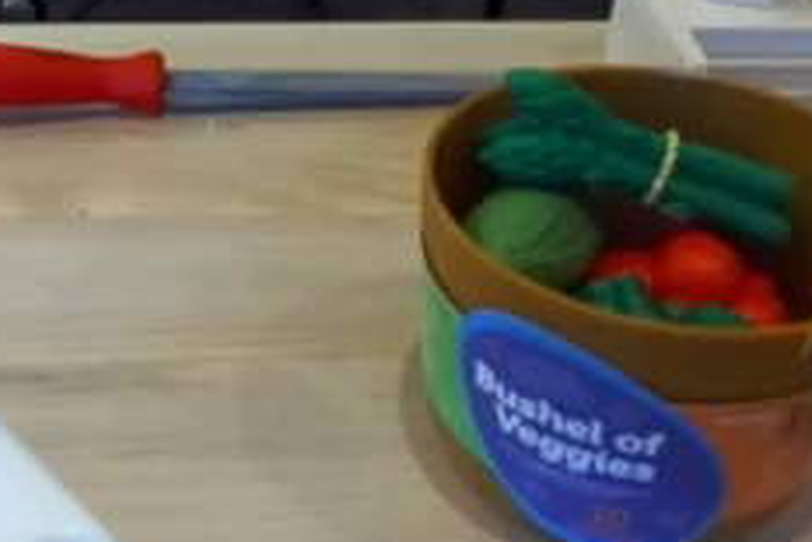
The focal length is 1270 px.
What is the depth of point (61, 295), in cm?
47.8
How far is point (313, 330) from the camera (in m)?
0.46
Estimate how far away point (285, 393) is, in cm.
43.4
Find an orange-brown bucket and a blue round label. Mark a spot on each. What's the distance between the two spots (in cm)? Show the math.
Orange-brown bucket: at (726, 382), depth ≈ 31.4 cm
Blue round label: at (607, 470), depth ≈ 34.2 cm
Difference across the image ≈ 3.3 cm
Depth difference = 34.2 - 31.4 = 2.8 cm
Total distance = sqrt(difference across the image^2 + depth difference^2) = sqrt(3.3^2 + 2.8^2) = 4.3 cm
